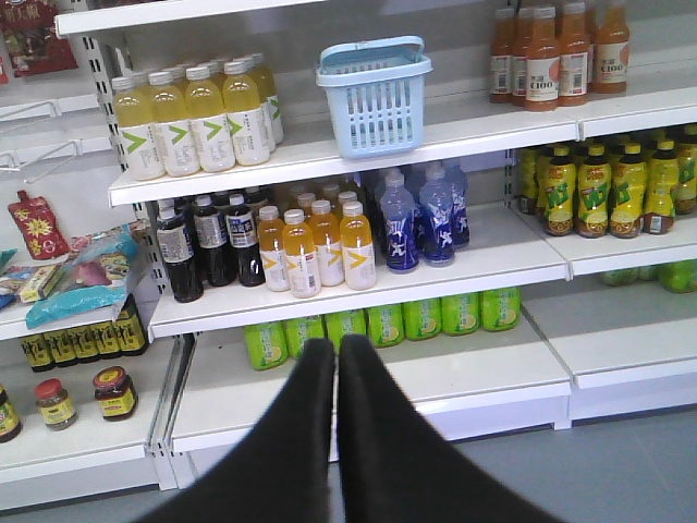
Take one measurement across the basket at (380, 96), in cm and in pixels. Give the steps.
Actual size ≈ 16.4 cm
Edge pixels: (329, 104), (423, 91)
Apparent size = √((423 − 329)² + (104 − 91)²) = 95 px
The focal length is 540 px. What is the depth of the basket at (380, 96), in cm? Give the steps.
Distance from the camera = focal length × actual size ÷ apparent size = 540 × 16.4 ÷ 95 = 93.2 cm
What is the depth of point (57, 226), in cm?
136.6
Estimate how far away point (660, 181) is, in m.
1.143
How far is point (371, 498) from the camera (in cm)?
6.7
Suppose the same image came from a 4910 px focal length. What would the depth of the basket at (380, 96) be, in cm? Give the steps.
Distance from the camera = focal length × actual size ÷ apparent size = 4910 × 16.4 ÷ 95 = 847.6 cm
